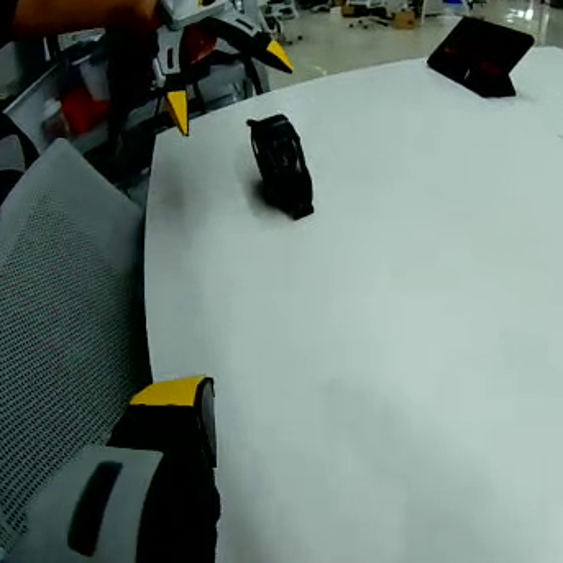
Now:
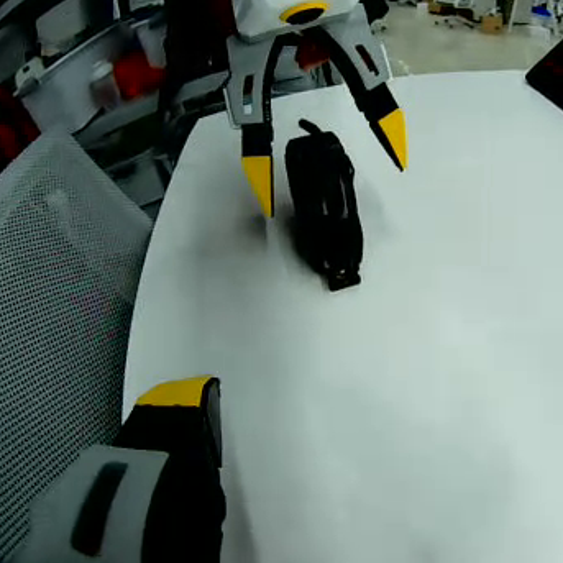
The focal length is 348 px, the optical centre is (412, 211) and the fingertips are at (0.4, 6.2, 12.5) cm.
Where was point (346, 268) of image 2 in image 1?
[302, 204]
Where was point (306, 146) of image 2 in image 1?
[266, 126]
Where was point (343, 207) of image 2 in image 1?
[296, 160]
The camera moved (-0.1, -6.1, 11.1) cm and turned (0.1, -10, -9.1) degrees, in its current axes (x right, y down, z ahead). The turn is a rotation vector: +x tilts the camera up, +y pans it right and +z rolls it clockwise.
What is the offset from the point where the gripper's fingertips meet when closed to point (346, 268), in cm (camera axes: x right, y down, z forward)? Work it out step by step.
In image 1: (302, 204)
Lens distortion: small
With the camera's turn undone = (302, 204) rotated by (-0.1, 10, 9.1) degrees = (368, 193)
Shift in y = 193 - 268 = -75 px
Pixels from centre = 193 - 211 = -18 px
Depth = (focal length · move down - pixels from centre · move ahead) / shift = (348 · (-6.1) - (-18) · 11.1) / (-75) = (-2122.8 - (-199.8)) / (-75) = -1923 / (-75) = 25.6 cm
Right of the camera ≈ -5.0 cm
Down from the camera ≈ 4.3 cm
Offset = (right, down, depth) - fingertips = (-5.0, 4.3, 25.6) - (0.4, 6.2, 12.5) = (-5.4, -1.9, 13.1) cm
Between the fingers? no
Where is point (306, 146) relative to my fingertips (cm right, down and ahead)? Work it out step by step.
In image 1: (266, 126)
Lens distortion: too large to triangulate
Depth by eye ≈ 24.7 cm
Right of the camera ≈ -7.9 cm
Down from the camera ≈ -4.8 cm
Offset = (right, down, depth) - fingertips = (-7.9, -4.8, 24.7) - (0.4, 6.2, 12.5) = (-8.3, -11.0, 12.2) cm
Between the fingers? no
